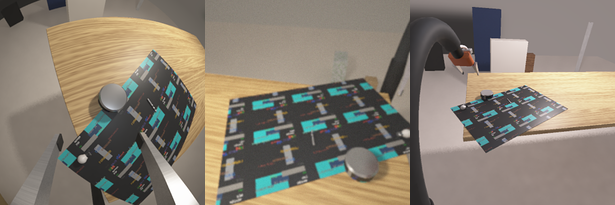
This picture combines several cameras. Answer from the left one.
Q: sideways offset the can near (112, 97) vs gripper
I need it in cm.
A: right by 4.6 centimeters
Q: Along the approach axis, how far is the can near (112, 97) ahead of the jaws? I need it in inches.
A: 7.0 inches
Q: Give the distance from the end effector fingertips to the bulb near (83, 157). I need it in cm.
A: 18.6 centimeters
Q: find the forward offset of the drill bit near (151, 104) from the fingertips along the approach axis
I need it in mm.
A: 206 millimeters
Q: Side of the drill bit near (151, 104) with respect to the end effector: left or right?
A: right
